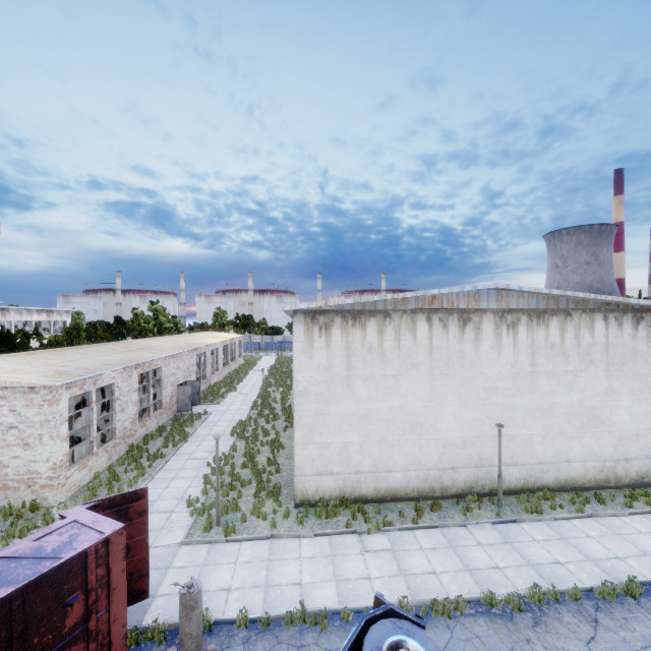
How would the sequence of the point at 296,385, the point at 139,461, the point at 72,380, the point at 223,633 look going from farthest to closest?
the point at 139,461
the point at 72,380
the point at 296,385
the point at 223,633

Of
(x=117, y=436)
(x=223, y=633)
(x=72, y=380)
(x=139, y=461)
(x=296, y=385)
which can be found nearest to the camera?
(x=223, y=633)

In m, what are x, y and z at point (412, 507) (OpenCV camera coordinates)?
(3.51, 7.33, 13.14)

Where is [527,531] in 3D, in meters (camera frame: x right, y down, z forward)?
(7.18, 7.33, 11.58)

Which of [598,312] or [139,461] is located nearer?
[598,312]

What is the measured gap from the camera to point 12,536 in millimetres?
11367

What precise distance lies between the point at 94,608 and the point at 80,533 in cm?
142

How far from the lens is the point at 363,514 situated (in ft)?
39.7

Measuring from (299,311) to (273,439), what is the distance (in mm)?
10486

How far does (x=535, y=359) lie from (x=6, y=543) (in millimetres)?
20780

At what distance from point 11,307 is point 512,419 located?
6690 centimetres

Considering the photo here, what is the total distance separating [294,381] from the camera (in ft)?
42.8

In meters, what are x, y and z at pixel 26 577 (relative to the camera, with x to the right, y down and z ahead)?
(-5.18, 4.37, 5.65)

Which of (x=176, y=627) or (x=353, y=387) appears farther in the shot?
(x=353, y=387)

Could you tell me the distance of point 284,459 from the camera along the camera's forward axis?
1778cm

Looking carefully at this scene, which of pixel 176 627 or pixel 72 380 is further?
pixel 72 380

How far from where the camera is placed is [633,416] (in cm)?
1445

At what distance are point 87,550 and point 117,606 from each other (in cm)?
165

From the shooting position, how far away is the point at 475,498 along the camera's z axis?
1334 cm

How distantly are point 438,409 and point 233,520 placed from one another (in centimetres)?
919

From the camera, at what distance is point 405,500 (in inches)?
532

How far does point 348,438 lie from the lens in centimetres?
1327

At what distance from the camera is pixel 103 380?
54.6 feet
